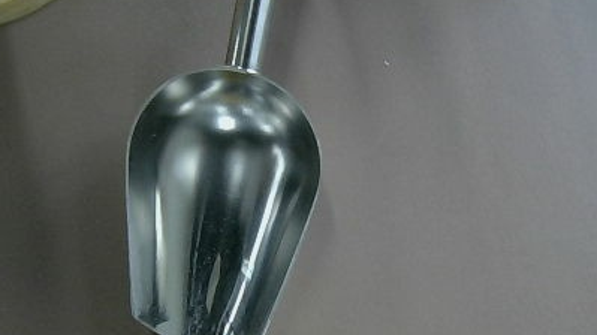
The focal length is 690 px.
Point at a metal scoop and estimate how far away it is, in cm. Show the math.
Position in the image: (225, 147)
Edges: (133, 127), (310, 127)
Span in pixels = 310 - 133 = 177 px
True span: about 8.6 cm
Distance = focal length * true span / span in pixels = 690 * 8.6 / 177 = 33.5 cm
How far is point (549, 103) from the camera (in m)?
0.40
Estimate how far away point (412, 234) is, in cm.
39.3
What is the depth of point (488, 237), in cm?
39.6
